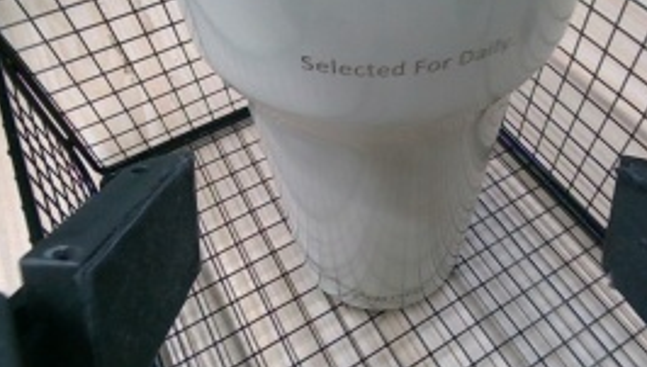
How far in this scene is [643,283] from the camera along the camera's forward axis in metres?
0.086

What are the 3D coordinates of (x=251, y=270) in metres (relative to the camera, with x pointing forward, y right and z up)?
(0.256, -0.033, -0.041)

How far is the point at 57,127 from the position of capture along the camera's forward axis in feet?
0.840

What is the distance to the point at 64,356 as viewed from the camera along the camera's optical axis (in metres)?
0.069

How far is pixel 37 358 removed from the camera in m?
0.066

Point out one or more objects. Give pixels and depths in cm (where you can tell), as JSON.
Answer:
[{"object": "tumbler", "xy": [370, 93], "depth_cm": 10.1}, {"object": "wire basket", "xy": [66, 166]}]

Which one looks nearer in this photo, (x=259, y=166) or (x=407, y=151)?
(x=407, y=151)

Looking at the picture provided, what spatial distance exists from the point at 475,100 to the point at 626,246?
0.039m

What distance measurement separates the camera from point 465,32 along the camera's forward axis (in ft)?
0.297

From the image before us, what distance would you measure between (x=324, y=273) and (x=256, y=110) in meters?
0.100

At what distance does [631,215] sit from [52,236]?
89mm

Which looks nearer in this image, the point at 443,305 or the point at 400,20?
the point at 400,20

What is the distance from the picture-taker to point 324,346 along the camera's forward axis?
0.234 meters

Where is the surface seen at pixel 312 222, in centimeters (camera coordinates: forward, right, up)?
(17.9, -0.3, -1.3)

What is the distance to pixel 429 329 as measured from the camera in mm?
235

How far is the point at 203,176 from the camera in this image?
290mm

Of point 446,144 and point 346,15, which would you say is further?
point 446,144

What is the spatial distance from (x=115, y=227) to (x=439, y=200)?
105 millimetres
